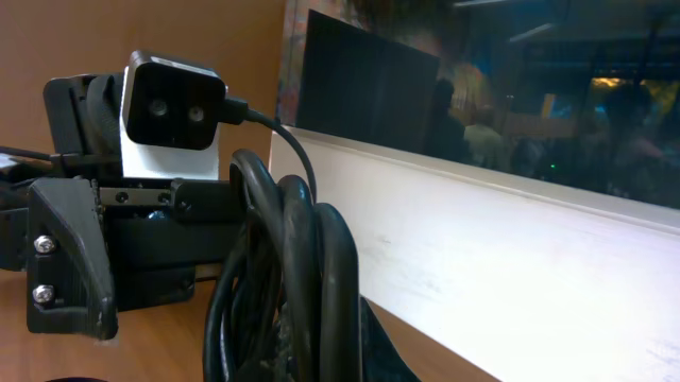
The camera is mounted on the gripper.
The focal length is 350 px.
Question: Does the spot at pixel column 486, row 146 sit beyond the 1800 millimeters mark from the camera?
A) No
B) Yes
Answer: A)

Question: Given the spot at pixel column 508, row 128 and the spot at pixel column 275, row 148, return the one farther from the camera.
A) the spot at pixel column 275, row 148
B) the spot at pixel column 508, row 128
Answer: A)

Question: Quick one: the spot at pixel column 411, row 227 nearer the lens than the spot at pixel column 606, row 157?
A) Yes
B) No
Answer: B)

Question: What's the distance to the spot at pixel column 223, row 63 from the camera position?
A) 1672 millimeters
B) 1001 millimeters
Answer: B)

